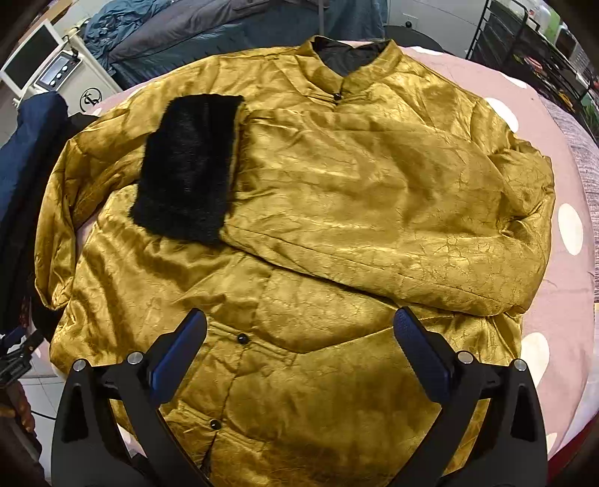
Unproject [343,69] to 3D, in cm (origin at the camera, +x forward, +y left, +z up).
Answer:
(22.5, -5.7, 21.7)

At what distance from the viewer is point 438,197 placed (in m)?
0.160

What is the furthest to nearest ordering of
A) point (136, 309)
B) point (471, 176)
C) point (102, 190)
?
point (102, 190) > point (136, 309) > point (471, 176)

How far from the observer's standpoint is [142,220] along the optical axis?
197mm

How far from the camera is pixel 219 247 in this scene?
0.667 feet

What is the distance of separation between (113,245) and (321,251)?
241mm

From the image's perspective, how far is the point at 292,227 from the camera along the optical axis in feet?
0.606

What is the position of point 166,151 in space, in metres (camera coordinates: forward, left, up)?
(0.181, 0.126, 0.087)

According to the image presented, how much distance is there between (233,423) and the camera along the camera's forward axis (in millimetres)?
148

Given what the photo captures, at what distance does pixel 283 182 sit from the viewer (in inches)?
7.61

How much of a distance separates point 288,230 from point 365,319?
0.308ft

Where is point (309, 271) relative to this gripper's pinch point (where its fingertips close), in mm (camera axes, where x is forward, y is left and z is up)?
(49, -8, 14)

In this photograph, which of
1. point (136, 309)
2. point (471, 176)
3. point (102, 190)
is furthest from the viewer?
point (102, 190)

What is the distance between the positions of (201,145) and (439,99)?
265 mm

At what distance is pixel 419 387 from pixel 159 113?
416mm

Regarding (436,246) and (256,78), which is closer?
(436,246)

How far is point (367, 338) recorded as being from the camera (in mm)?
163

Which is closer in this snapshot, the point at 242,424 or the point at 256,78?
the point at 242,424

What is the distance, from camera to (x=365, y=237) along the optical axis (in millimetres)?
173

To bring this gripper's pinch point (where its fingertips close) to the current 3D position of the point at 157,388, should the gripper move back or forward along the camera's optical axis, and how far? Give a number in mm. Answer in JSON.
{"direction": "back", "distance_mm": 74}

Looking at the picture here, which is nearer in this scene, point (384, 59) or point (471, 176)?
point (471, 176)

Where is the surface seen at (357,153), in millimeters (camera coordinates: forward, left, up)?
(182, -51, 76)

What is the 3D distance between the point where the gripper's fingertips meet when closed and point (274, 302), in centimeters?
5.9

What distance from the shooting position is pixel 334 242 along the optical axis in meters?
0.177

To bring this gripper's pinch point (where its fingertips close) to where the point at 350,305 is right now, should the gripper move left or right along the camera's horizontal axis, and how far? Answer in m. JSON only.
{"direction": "right", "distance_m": 0.040}

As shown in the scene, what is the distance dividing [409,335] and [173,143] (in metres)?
0.235

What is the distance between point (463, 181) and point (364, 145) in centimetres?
9.1
